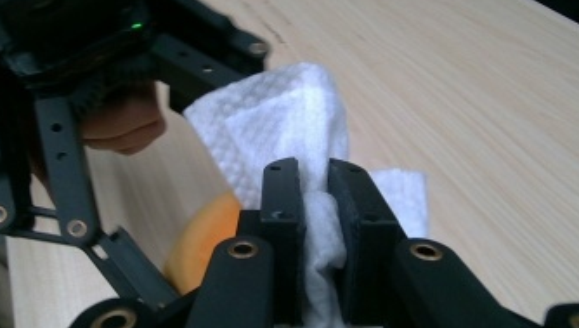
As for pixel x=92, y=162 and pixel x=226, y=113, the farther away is pixel x=92, y=162.
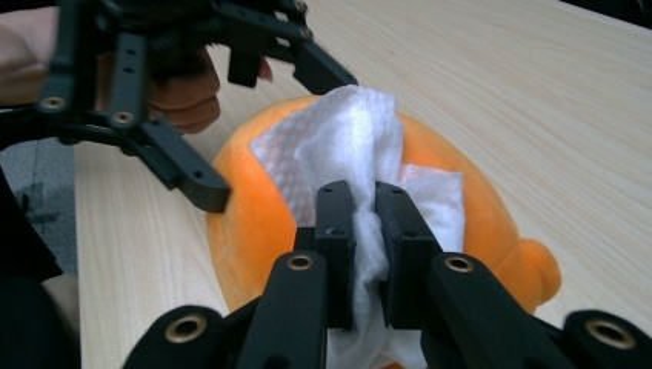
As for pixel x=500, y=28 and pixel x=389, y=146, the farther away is pixel x=500, y=28.
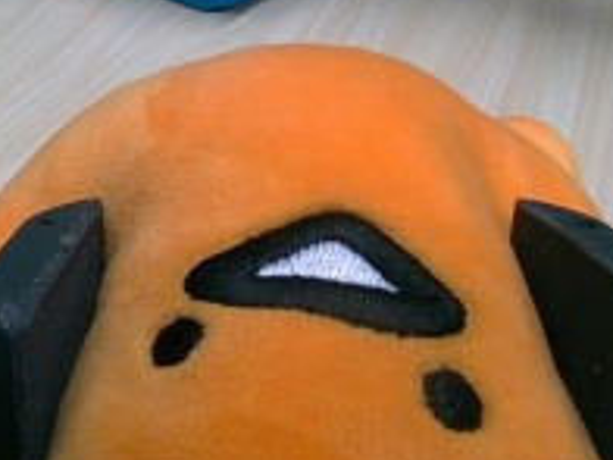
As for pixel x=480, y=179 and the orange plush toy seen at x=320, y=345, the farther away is pixel x=480, y=179.
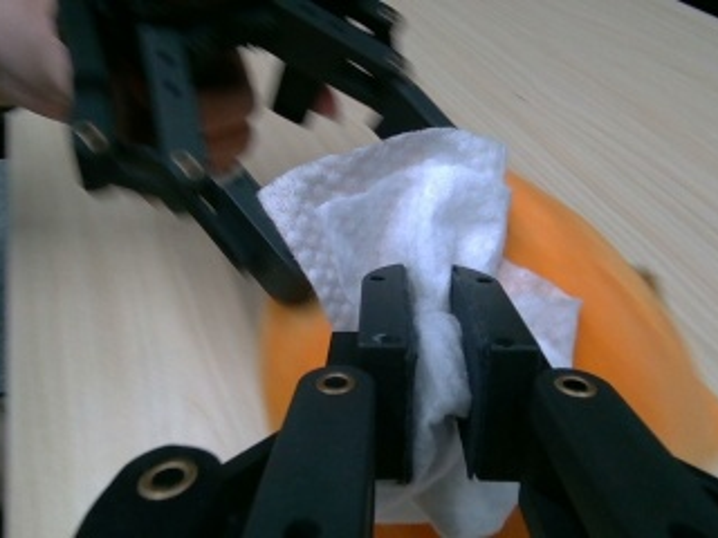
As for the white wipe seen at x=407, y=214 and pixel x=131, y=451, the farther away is pixel x=131, y=451.
